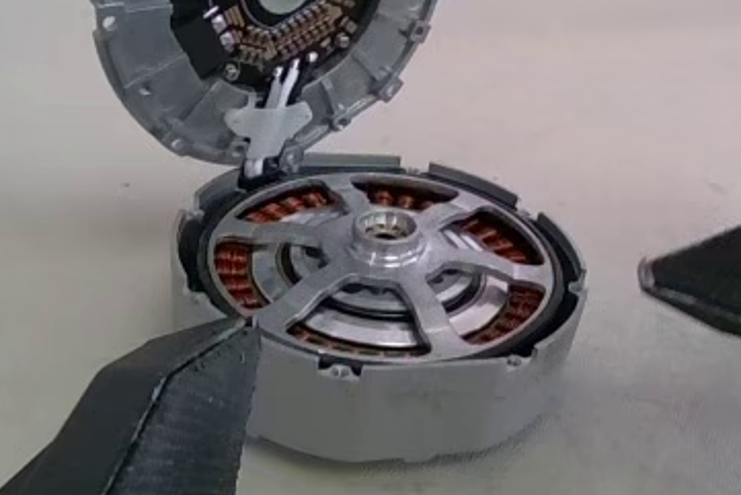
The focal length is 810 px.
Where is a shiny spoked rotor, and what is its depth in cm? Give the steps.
Position in the image: (356, 265)
Opposite edges: (200, 267), (555, 267)
Size in the image = 555 - 200 = 355 px
Real size: about 7.2 cm
Depth = focal length * real size / size in the image = 810 * 7.2 / 355 = 16.4 cm
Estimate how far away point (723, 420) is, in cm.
17.5
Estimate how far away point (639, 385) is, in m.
0.181
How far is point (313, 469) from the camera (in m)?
0.150
